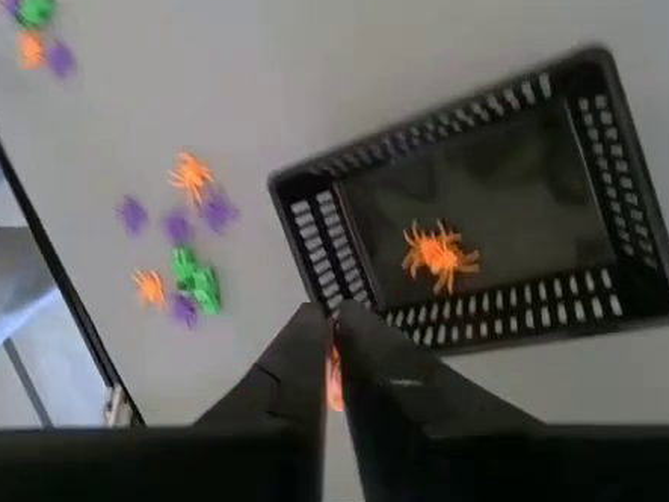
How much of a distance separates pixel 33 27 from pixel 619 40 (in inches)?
15.44

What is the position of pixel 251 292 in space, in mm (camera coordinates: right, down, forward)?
(-58, 29, 336)

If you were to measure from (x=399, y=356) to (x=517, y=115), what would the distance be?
20.2 centimetres

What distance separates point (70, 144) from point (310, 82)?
0.706ft

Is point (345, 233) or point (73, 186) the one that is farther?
point (73, 186)

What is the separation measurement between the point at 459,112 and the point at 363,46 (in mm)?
77

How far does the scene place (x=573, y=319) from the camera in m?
0.228

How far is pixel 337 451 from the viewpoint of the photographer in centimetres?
32.8

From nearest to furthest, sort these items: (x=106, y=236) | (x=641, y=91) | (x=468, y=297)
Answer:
(x=641, y=91) → (x=468, y=297) → (x=106, y=236)

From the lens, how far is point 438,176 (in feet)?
0.884

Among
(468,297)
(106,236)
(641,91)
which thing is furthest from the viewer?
(106,236)

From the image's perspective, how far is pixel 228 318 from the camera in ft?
1.144

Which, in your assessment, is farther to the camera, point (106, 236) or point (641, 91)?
point (106, 236)

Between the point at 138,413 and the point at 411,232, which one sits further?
the point at 138,413

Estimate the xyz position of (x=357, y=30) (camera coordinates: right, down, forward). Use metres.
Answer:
(0.012, -0.121, 0.272)

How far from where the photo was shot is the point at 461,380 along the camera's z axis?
7.2 cm

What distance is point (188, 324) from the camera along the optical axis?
365 mm

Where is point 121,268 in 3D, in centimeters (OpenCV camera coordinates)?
(-17.2, 1.4, 37.9)

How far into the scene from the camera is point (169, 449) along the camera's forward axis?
0.033 meters

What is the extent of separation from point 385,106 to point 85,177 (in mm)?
249

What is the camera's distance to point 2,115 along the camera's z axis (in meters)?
0.395

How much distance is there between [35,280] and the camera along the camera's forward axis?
686 mm

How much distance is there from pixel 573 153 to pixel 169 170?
0.249 metres
